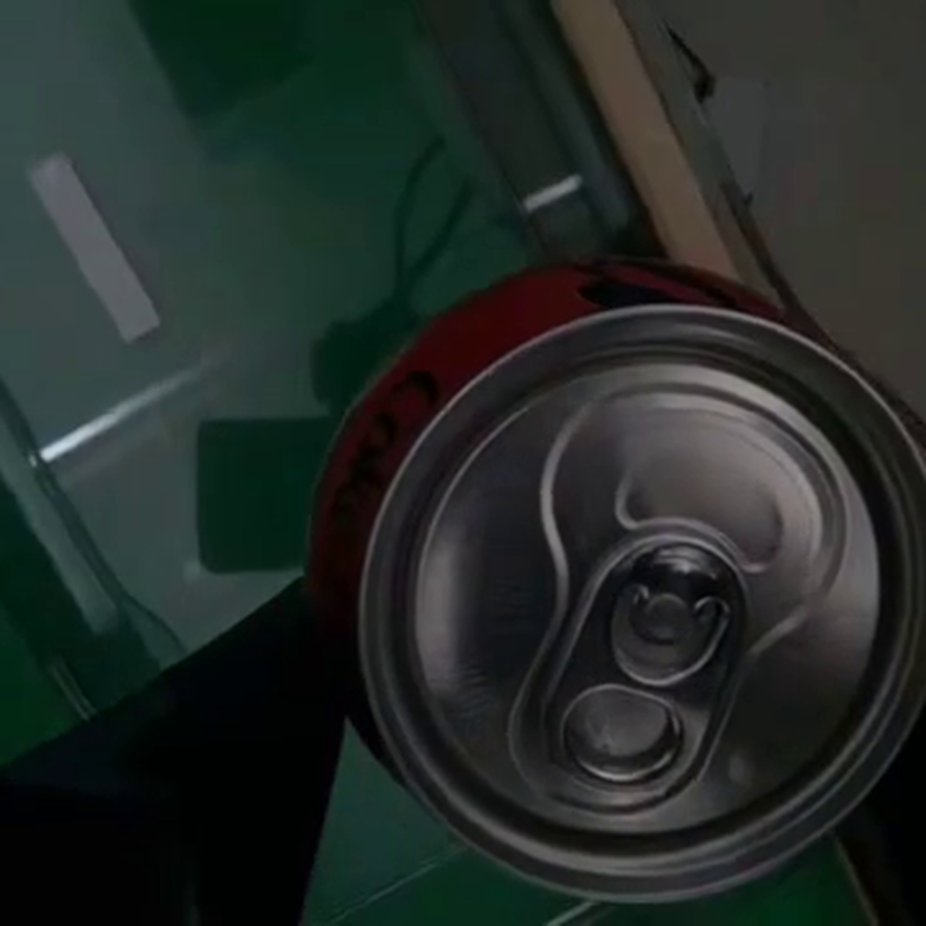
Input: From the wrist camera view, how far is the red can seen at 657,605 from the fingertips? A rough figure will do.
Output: 3 centimetres
